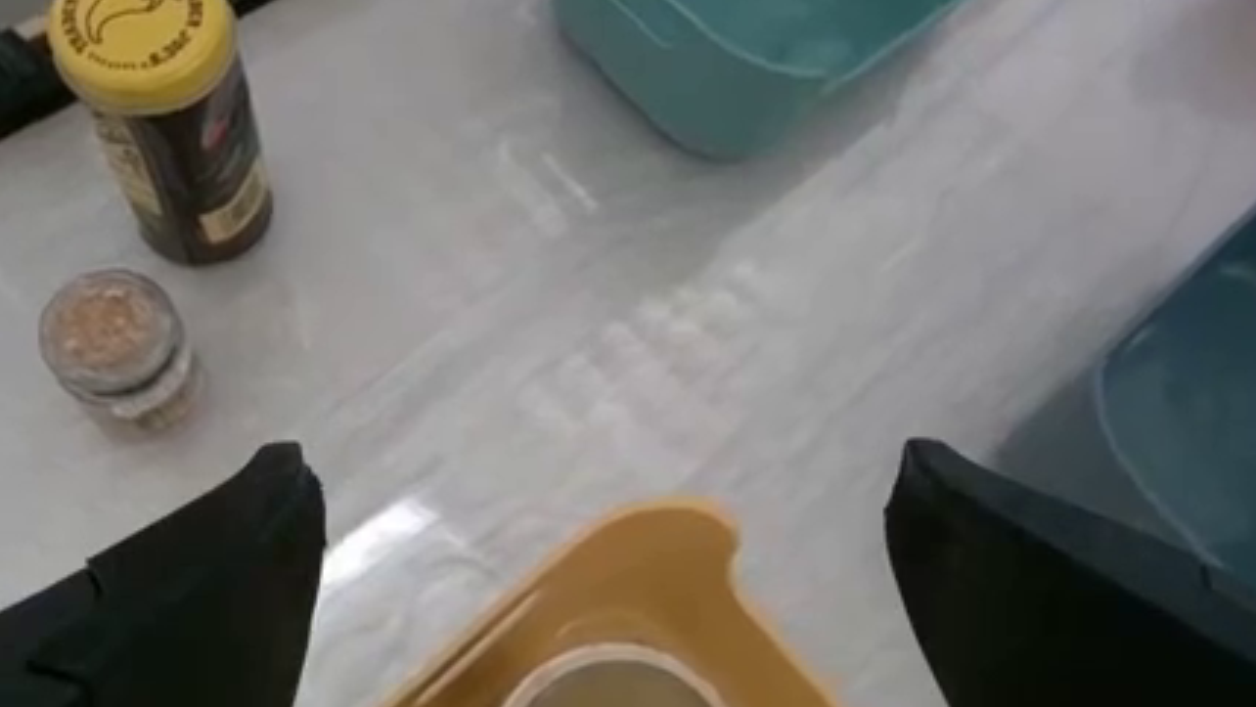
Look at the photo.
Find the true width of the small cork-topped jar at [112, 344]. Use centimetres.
about 3.8 cm
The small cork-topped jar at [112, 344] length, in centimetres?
about 5.7 cm
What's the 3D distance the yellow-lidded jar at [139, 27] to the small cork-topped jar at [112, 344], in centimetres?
about 9.2 cm
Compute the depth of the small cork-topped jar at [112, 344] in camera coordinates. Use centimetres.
about 28.2 cm
